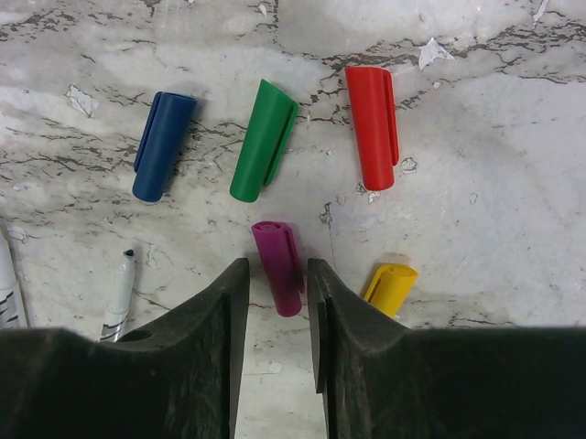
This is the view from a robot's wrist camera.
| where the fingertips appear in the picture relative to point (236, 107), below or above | below |
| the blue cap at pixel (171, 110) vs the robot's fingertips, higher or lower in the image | higher |
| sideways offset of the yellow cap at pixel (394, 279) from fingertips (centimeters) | right 4.6 |
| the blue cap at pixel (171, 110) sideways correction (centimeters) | left 3.4 |
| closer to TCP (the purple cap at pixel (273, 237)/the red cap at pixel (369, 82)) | purple cap |
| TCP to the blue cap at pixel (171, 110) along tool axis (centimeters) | 2.4 |
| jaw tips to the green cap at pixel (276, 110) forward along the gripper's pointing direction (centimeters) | 2.2 |
